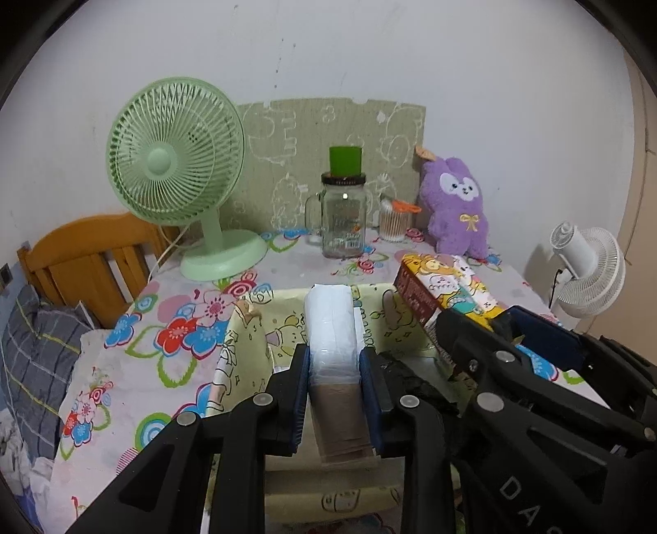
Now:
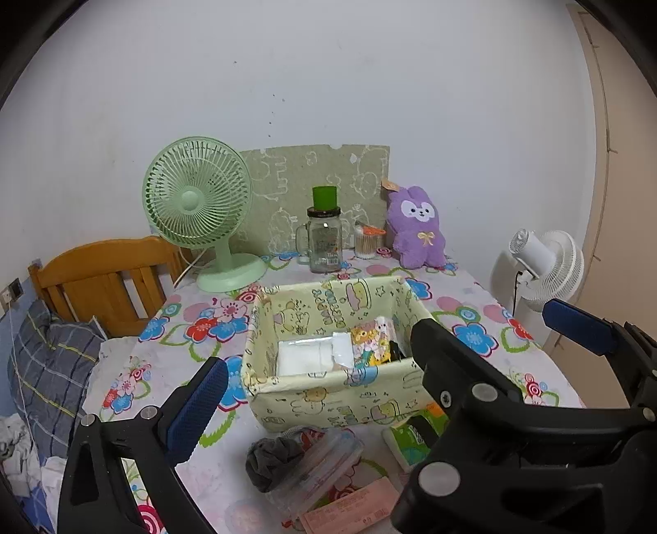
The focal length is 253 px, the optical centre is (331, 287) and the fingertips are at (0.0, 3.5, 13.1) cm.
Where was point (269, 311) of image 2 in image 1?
[258, 331]
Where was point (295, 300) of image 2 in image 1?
[299, 314]
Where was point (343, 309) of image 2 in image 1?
[374, 327]
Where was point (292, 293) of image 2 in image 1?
[294, 303]
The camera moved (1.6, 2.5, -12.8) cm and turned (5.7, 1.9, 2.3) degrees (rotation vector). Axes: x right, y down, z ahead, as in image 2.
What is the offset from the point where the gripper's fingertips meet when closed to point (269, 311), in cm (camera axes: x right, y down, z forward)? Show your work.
In image 1: (258, 331)
Lens distortion: small
Corrected for the turn = (258, 331) rotated by (-5.7, -1.9, -2.3) degrees = (249, 361)
Shift in y = 361 - 311 = 50 px
Pixels from centre = 361 - 287 = 74 px
Depth = (focal length · move down - pixels from centre · move ahead) / shift = (253 · 2.5 - 74 · (-12.8)) / 50 = (632.5 - (-947.2)) / 50 = 1579.7 / 50 = 31.6 cm
Right of the camera ≈ -7.9 cm
Down from the camera ≈ 3.2 cm
Offset = (right, down, depth) - fingertips = (-7.9, 3.2, 31.6) - (0.0, 3.5, 13.1) = (-7.9, -0.3, 18.5) cm
Would the fingertips close on that exact spot? no
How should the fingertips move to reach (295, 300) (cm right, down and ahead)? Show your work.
In image 1: (299, 314)
Lens distortion: small
Corrected for the turn = (299, 314) rotated by (-5.7, -1.9, -2.3) degrees = (291, 341)
Shift in y = 341 - 300 = 41 px
Pixels from centre = 341 - 287 = 54 px
Depth = (focal length · move down - pixels from centre · move ahead) / shift = (253 · 2.5 - 54 · (-12.8)) / 41 = (632.5 - (-691.2)) / 41 = 1323.7 / 41 = 32.3 cm
Right of the camera = (x - centre x) · depth / focal length = (295 - 331) · 32.3 / 253 = -4.6 cm
Down from the camera = (y - centre y) · depth / focal length = (300 - 287) · 32.3 / 253 = 1.7 cm
Offset = (right, down, depth) - fingertips = (-4.6, 1.7, 32.3) - (0.0, 3.5, 13.1) = (-4.6, -1.8, 19.2) cm
Would the fingertips close on that exact spot? no
